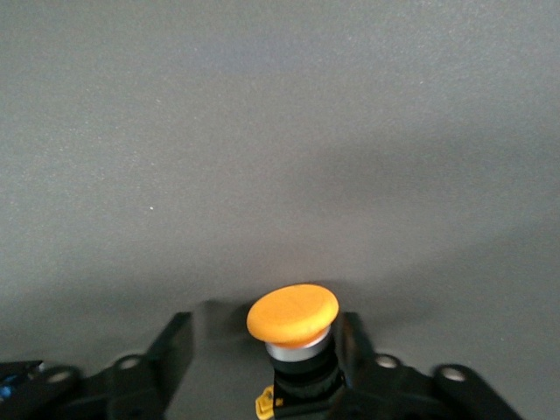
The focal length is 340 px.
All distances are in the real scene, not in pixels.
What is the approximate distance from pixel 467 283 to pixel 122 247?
0.165 metres

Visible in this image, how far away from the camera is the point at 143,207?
15.7 cm

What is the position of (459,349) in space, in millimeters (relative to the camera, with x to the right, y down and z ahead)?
(88, 68, 166)

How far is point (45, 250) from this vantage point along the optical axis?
160 mm

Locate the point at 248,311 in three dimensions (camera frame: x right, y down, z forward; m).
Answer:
(-0.017, 0.049, 0.164)

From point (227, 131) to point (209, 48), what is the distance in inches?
1.41

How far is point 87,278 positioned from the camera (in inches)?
6.40

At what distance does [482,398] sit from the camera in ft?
0.299

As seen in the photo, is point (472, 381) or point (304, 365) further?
point (304, 365)

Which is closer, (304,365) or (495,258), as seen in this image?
(304,365)

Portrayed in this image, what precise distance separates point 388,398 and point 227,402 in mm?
112

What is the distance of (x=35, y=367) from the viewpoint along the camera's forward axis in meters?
0.163

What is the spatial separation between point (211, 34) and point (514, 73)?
132 millimetres

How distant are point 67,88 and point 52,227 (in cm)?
6.4

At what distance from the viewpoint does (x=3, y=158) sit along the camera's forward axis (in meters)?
0.154

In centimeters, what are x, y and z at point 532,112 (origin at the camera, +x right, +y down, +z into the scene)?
(11.0, -4.3, 14.7)

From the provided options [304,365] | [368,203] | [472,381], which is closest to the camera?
[472,381]

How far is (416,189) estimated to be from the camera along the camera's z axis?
0.154 m

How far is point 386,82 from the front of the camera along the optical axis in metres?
0.146

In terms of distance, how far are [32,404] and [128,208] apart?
85mm

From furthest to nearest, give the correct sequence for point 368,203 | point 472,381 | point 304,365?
point 368,203
point 304,365
point 472,381

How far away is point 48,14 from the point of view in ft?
0.472

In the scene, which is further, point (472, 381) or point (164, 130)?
point (164, 130)
